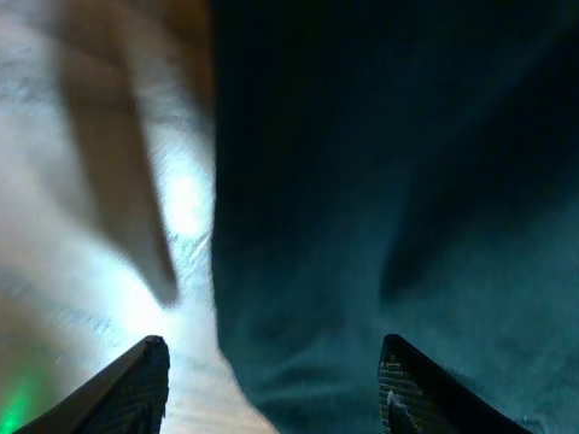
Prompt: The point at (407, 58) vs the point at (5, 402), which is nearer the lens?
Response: It looks like the point at (407, 58) is nearer.

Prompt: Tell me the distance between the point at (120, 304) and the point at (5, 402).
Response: ~0.057 meters

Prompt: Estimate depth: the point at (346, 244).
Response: Maybe 0.097 meters.

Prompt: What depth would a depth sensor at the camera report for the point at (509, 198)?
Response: Approximately 0.096 meters.

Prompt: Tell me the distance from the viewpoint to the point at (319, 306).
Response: 0.109 meters, roughly.

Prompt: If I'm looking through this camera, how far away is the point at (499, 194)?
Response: Maybe 0.095 meters.

